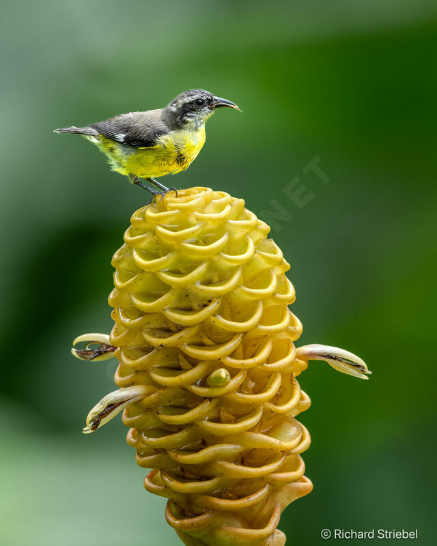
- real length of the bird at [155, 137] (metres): 0.109
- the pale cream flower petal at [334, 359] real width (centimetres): 1.0
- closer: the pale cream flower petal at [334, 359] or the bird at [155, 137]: pale cream flower petal
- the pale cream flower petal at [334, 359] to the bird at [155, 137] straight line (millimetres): 178
